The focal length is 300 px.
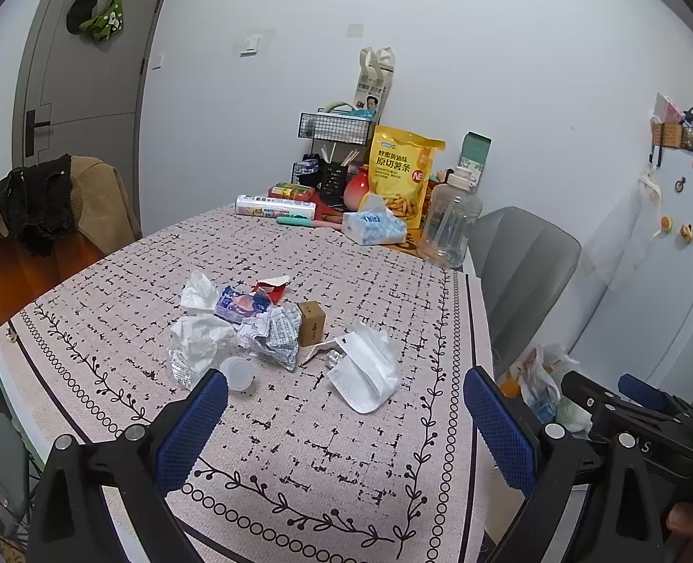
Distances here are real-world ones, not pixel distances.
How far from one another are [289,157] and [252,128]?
24.4cm

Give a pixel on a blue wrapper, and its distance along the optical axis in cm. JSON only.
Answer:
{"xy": [239, 302], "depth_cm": 35.1}

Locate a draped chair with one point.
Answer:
[51,220]

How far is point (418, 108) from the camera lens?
0.925 m

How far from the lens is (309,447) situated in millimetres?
236

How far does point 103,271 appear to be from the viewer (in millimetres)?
384

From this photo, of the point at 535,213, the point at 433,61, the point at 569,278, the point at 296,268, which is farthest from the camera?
the point at 535,213

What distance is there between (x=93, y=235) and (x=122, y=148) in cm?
129.4

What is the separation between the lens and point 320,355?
346mm

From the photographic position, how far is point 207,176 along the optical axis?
1318mm

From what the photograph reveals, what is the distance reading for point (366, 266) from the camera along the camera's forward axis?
0.579 m

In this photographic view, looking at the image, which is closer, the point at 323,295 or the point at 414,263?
the point at 323,295

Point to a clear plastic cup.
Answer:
(236, 373)

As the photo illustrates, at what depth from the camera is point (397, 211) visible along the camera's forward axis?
2.662 ft

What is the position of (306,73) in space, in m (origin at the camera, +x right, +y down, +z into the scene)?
(-0.162, -0.849, 0.982)

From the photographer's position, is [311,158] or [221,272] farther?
[311,158]

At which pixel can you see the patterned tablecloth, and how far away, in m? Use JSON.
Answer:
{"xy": [345, 461], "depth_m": 0.230}

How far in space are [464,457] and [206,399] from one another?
10.53 inches

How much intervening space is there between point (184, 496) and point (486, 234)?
3.492 ft

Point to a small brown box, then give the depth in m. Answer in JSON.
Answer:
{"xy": [311, 322], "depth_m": 0.336}

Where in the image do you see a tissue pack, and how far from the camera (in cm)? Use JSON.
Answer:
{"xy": [373, 225], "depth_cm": 65.3}

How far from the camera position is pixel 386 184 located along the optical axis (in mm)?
791

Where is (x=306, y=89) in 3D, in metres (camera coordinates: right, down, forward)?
(-0.162, -0.781, 1.013)
